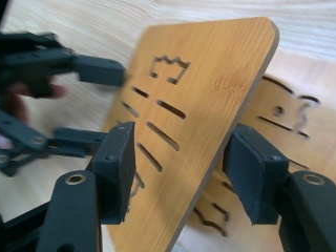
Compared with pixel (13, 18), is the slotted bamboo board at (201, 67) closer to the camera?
yes

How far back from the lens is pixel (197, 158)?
4 inches

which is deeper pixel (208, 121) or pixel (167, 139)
pixel (167, 139)

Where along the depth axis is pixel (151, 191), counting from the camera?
5 inches

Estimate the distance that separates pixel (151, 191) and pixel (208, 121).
2 inches

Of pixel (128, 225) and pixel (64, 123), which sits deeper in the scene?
pixel (64, 123)

